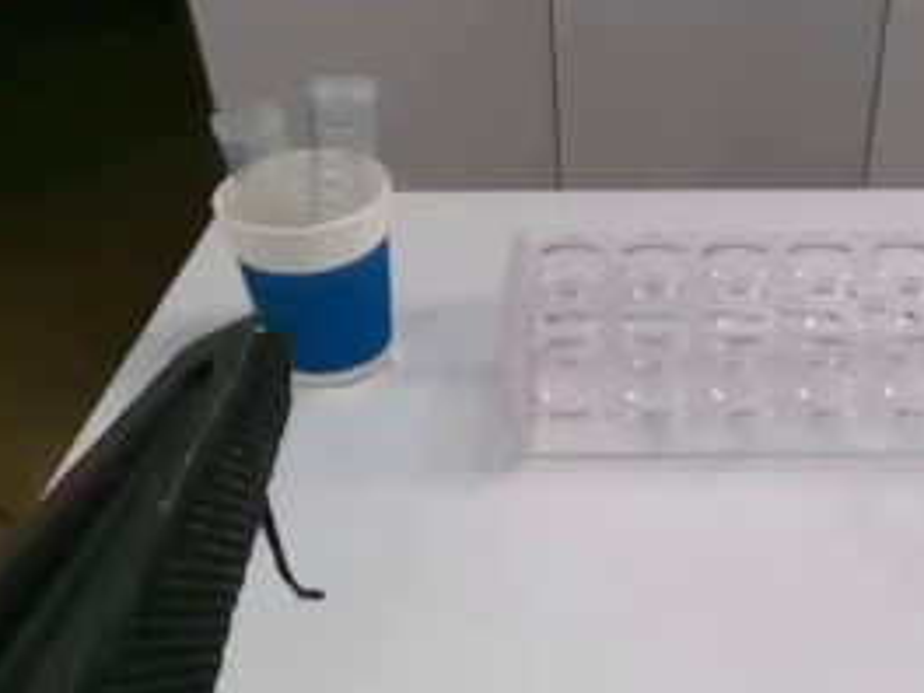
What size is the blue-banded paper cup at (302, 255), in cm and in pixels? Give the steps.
True size ≈ 10.6 cm
Opposite edges: (302, 152), (302, 383)
Size in the image = 383 - 152 = 231 px
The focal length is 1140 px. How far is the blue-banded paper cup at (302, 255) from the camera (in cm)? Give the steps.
Distance from the camera = focal length · true size / size in the image = 1140 · 10.6 / 231 = 52.3 cm
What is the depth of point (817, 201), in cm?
66.7
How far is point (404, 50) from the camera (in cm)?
129.6
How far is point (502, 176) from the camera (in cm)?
143.5
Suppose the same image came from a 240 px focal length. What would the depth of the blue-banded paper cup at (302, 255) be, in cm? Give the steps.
Distance from the camera = focal length · true size / size in the image = 240 · 10.6 / 231 = 11.0 cm
